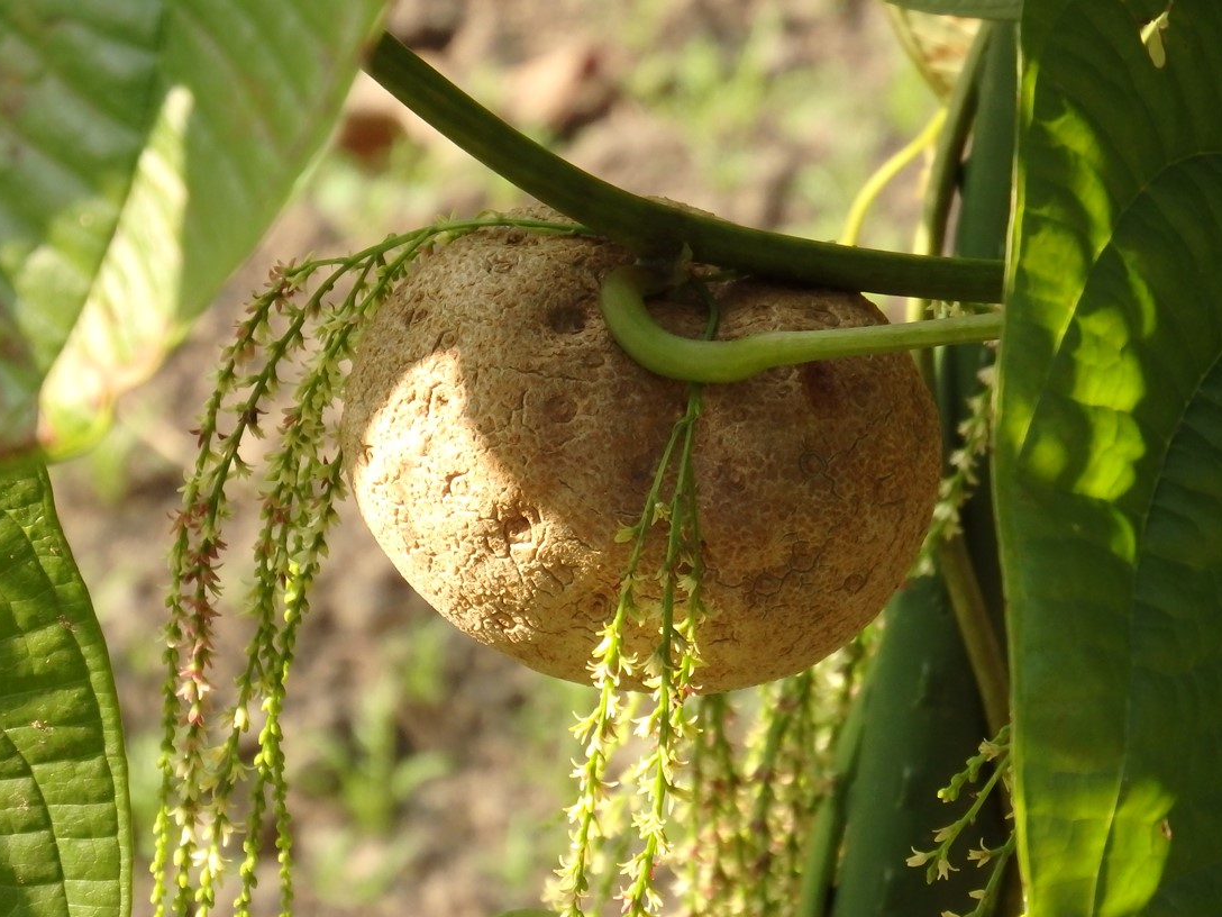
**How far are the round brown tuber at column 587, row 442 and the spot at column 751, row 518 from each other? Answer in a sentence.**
The Euclidean distance from the round brown tuber at column 587, row 442 to the spot at column 751, row 518 measures 2.7 centimeters.

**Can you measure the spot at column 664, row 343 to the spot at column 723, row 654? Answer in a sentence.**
In the real scene, the spot at column 664, row 343 and the spot at column 723, row 654 are separated by 4.9 centimeters, point to point.

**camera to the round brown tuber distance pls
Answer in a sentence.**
The z-distance from the camera to the round brown tuber is 37.0 centimeters.

